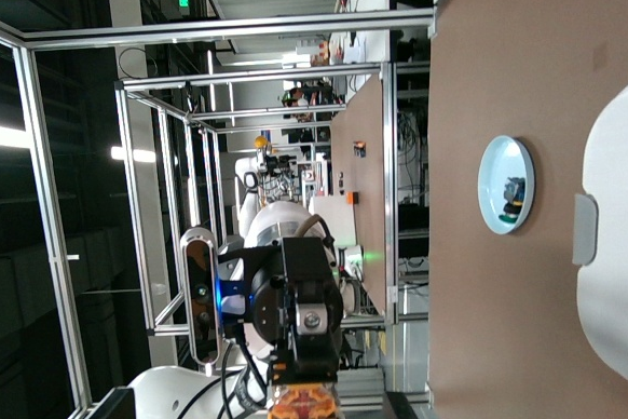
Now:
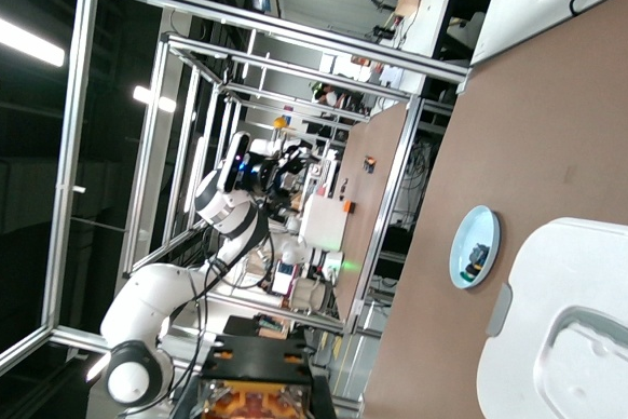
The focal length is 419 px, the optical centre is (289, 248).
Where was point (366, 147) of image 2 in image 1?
[351, 134]
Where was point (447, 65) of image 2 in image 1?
[409, 11]
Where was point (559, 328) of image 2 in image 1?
out of view
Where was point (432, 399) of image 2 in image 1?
[510, 366]
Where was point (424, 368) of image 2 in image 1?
[490, 335]
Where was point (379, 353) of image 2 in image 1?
[431, 335]
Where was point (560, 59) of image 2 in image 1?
out of view
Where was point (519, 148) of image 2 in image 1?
[522, 59]
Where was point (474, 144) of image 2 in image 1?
[466, 79]
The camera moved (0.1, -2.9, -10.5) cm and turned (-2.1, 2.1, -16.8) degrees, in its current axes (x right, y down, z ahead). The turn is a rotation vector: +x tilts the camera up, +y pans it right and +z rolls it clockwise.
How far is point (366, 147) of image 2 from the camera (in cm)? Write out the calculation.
In image 1: (351, 134)
Lens distortion: small
Without the rotation = (351, 134) rotated by (2.1, -2.1, 16.8) degrees = (369, 139)
Shift in y = 139 - 147 = -8 px, too small to triangulate
Estimated depth ≈ 292.6 cm
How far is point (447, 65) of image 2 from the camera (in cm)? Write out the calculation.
In image 1: (409, 11)
Lens distortion: small
Without the rotation = (409, 11) rotated by (2.1, -2.1, 16.8) degrees = (461, 37)
Shift in y = 37 - 65 = -28 px
Pixels from centre = 37 - 248 = -211 px
Depth = (focal length × move down - pixels from centre × move ahead) / shift = (419 × (-2.9) - (-211) × (-10.5)) / (-28) = (-1215.1 - 2215.5) / (-28) = -3430.6 / (-28) = 122.5 cm
